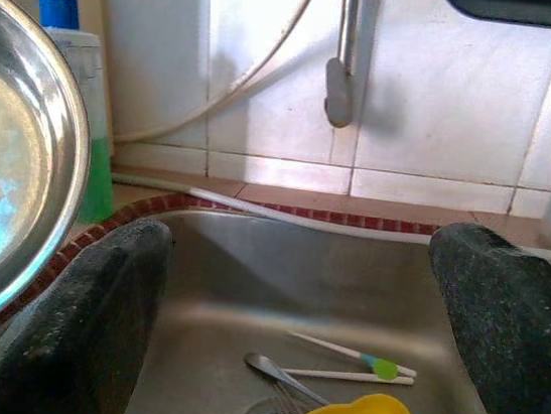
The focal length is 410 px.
Determine the additional camera distance of point 184,158 over point 383,341.
About 0.074 metres

So how far is the spoon at 275,370 from point 512,253?
About 0.382 metres

Can you tell how far the spoon at 275,370 is from the camera?
About 0.420 metres

